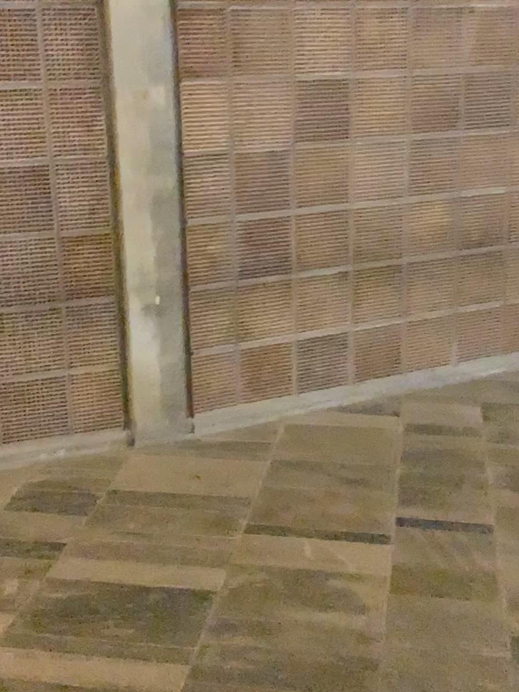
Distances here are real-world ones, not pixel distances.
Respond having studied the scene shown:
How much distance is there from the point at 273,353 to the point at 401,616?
1420mm

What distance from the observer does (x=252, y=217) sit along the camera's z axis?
3.47 m

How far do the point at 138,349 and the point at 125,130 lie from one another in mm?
796

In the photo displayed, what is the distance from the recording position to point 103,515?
301cm

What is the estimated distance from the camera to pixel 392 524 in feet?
9.53

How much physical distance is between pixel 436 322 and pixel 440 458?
820 mm

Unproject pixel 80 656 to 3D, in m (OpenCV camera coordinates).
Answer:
(-0.43, 0.75, 2.35)

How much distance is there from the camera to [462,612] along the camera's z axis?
8.13ft

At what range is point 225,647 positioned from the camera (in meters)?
2.37

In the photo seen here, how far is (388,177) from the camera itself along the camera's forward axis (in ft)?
12.0

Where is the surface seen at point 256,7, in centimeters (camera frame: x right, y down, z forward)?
(-1, -121, 323)

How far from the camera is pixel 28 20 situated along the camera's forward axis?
297cm

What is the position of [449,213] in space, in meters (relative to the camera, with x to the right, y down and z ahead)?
(0.79, -0.55, 3.82)

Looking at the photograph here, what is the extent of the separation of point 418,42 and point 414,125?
0.32m

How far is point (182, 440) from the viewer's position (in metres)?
3.54

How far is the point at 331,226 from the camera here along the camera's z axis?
3.62 m
